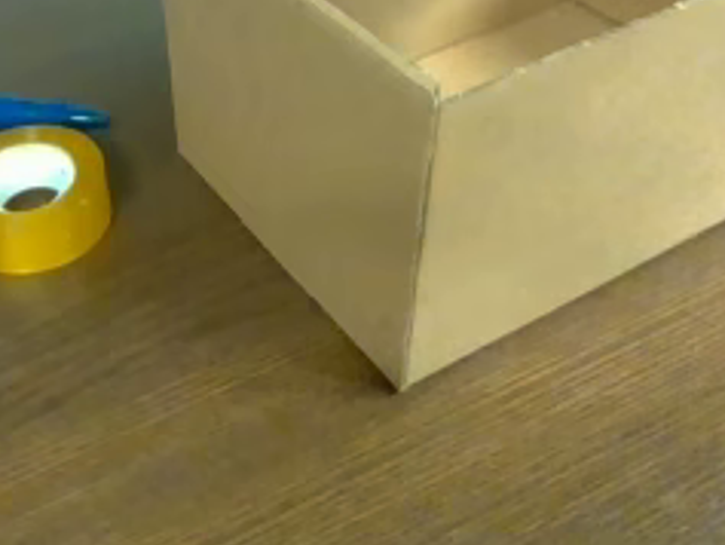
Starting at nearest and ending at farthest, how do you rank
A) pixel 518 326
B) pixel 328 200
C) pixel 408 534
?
pixel 408 534, pixel 328 200, pixel 518 326

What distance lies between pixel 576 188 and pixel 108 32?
0.233 metres

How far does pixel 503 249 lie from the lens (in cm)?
27.0

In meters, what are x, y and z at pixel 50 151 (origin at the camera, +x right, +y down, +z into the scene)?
(-0.106, -0.041, 0.328)

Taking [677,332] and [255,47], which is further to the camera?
[677,332]

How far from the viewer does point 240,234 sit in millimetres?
331

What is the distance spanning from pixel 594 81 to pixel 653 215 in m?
0.075

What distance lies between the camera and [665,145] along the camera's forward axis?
0.284 m

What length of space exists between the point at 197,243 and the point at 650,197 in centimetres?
13.9

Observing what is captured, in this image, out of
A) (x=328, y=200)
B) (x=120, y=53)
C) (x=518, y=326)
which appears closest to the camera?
(x=328, y=200)

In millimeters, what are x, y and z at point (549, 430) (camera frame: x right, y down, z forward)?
(50, 43, 281)

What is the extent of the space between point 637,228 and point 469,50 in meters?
0.135

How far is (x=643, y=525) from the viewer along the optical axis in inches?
10.31

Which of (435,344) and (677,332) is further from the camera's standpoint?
(677,332)

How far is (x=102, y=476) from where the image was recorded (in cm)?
26.1

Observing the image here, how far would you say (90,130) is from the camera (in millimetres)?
368

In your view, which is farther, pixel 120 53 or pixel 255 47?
pixel 120 53

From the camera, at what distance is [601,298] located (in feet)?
1.044

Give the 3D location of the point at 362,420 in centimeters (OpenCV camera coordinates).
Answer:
(-0.1, 4.1, 27.9)

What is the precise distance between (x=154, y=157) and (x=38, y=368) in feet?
0.336

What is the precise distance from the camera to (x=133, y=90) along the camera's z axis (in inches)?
15.19

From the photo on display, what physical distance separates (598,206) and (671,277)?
0.056m

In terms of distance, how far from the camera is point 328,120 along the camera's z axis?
0.846 ft
